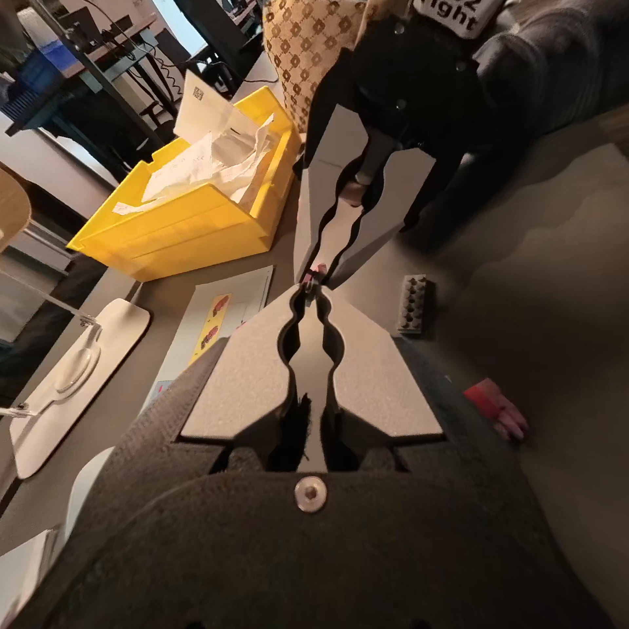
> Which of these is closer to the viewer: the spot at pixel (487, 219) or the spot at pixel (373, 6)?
the spot at pixel (487, 219)
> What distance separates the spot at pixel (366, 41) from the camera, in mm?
146 mm
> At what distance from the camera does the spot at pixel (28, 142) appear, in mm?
3547 mm
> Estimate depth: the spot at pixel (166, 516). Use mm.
47 mm
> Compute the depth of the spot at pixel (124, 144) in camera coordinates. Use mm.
2187 mm
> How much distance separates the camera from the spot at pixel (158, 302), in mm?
380 mm
